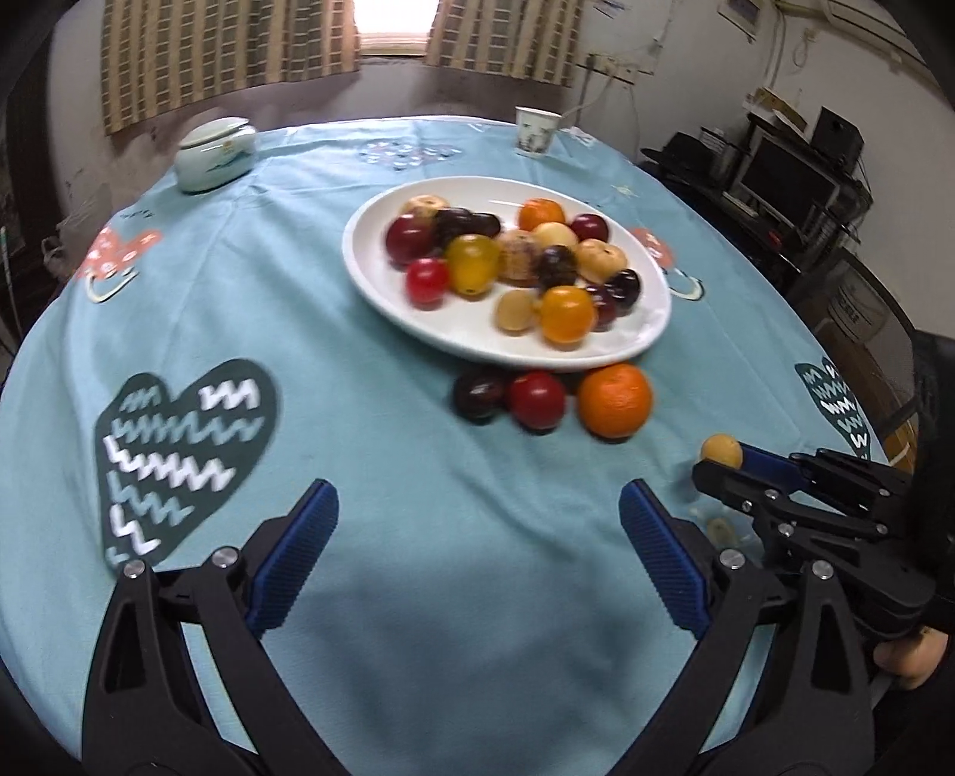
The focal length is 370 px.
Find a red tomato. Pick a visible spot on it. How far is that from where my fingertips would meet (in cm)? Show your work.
Where the fingertips would meet: pixel (476, 474), depth ≈ 13.1 cm
Red tomato: pixel (535, 397), depth ≈ 18.6 cm
Forward = object depth - fingertip depth = 18.6 - 13.1 = 5.5 cm
Right of the fingertips ≈ 3.0 cm
Down from the fingertips ≈ -2.5 cm
Distance = √(forward² + right² + down²) = √(5.5² + 3.0² + (-2.5)²) = 6.7 cm
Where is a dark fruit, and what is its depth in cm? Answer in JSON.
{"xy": [409, 238], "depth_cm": 24.5}
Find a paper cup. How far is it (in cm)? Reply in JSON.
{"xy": [535, 125], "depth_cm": 48.0}
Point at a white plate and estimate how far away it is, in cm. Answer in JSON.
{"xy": [462, 327], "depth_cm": 23.6}
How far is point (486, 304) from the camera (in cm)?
25.4
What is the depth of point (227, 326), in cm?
21.5
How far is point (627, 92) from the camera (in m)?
0.970
